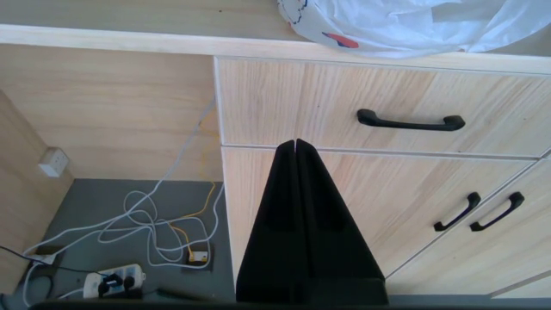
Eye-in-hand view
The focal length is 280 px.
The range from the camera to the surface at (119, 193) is 1122mm.
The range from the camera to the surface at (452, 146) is 356mm.
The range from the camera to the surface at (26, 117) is 883mm.
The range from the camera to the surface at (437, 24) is 218mm.
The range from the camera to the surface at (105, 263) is 975mm.
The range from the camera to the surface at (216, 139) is 1002mm.
